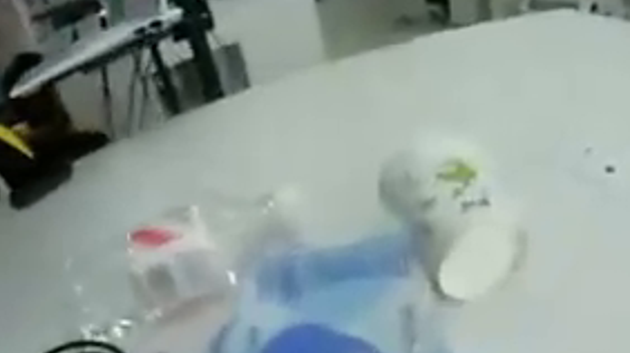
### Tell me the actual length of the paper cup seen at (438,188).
9 centimetres.

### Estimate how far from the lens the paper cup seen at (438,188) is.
24 centimetres.

